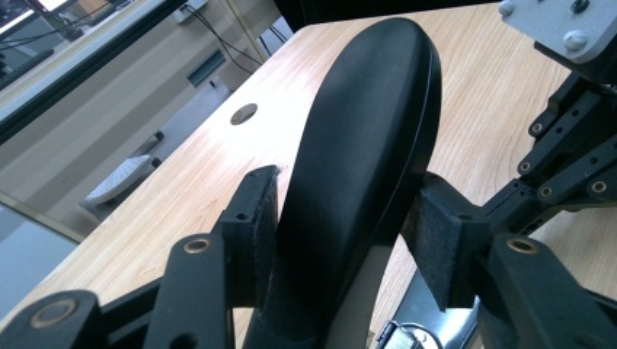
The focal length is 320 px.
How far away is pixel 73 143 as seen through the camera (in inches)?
47.44

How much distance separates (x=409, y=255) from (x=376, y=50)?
18.1cm

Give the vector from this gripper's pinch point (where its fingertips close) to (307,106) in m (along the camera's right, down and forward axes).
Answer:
(-0.011, -0.098, 0.311)

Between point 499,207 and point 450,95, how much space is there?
0.583ft

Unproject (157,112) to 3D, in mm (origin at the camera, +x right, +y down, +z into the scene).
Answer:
(-681, -276, 1418)

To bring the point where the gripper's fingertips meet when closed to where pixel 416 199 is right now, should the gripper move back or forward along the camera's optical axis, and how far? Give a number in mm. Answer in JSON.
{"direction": "back", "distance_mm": 23}

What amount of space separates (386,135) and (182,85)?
1548 millimetres

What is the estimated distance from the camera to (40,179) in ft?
3.767

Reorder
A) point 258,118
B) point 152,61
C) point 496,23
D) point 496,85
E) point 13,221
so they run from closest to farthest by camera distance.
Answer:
point 496,85 < point 496,23 < point 258,118 < point 13,221 < point 152,61

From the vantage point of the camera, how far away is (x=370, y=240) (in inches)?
3.19

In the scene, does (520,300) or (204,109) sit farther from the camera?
(204,109)

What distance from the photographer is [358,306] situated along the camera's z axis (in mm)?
87

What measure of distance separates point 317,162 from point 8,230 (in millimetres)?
1456

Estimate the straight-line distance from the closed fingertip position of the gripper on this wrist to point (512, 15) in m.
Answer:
0.108

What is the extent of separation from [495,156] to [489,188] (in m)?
0.032

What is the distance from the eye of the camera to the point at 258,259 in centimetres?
7.9

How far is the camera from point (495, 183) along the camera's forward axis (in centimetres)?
23.6

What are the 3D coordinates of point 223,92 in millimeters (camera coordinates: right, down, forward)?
(-589, -562, 2169)

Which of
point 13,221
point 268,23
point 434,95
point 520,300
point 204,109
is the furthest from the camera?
point 204,109

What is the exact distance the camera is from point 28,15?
53.29 inches

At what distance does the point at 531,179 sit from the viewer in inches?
6.68

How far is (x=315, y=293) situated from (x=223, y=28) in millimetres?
1610

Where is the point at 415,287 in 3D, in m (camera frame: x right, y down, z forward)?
(0.067, 0.072, 0.199)

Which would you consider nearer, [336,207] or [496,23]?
[336,207]

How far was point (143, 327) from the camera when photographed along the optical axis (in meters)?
0.061

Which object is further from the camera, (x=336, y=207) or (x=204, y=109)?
(x=204, y=109)

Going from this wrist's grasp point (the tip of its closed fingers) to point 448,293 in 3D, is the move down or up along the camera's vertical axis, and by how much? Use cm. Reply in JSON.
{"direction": "down", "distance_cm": 2.2}
